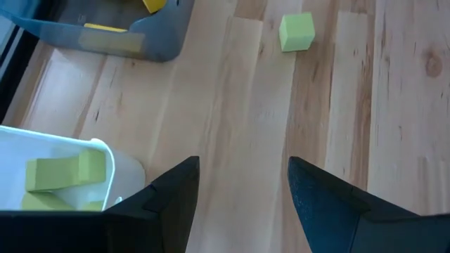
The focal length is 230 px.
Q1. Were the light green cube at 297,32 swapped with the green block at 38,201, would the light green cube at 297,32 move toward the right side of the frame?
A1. no

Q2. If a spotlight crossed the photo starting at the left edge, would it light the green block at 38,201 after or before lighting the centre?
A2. before

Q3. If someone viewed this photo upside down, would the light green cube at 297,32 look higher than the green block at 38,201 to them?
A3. no

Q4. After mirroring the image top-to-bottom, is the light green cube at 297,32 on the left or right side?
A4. right

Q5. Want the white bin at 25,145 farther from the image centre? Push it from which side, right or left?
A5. right

